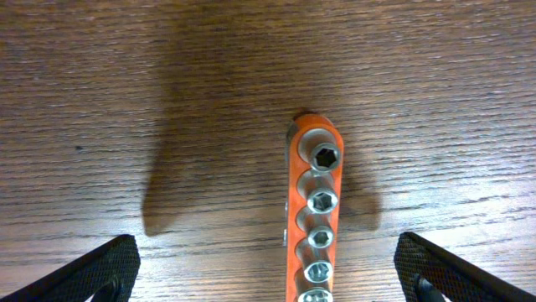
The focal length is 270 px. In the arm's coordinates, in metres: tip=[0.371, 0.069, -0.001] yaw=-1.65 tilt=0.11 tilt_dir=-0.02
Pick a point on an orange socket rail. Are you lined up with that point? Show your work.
Orange socket rail: at (293, 200)
Spot straight below the gripper: (266, 231)
Error right in the image ≈ 0.008 m
Error up in the image ≈ 0.021 m
Image right, in the arm's axes = (cos(yaw), sin(yaw)) = (cos(-1.65), sin(-1.65)) = (-0.079, -0.997)
Image up, in the arm's axes = (-sin(yaw), cos(yaw)) = (0.997, -0.079)
Move = error right × image right + error up × image up = 0.008 × (-0.079, -0.997) + 0.021 × (0.997, -0.079) = (0.020, -0.010) m
New position = tip + move = (0.371, 0.069) + (0.020, -0.010) = (0.391, 0.059) m
Distance to move = √(0.020² + (-0.010)²) = 0.022 m
Lined up (within 0.02 m)? 0.022 ≥ 0.02, so no
